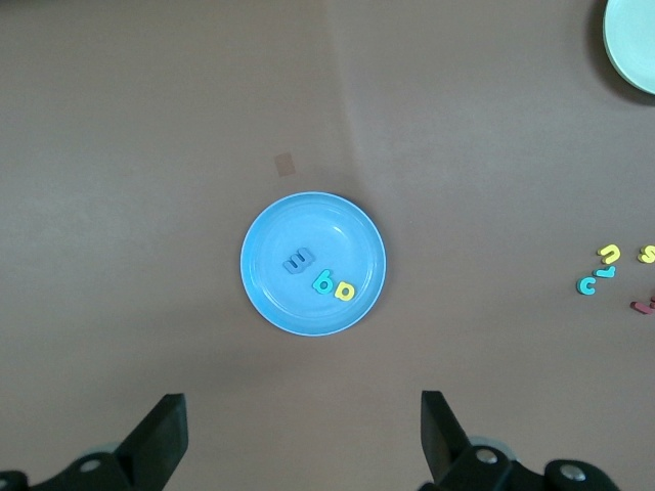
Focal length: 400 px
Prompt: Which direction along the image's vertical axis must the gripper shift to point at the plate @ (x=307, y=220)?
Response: Move up in the image.

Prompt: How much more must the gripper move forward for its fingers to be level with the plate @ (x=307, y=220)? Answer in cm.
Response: 40.0 cm along the approach axis.

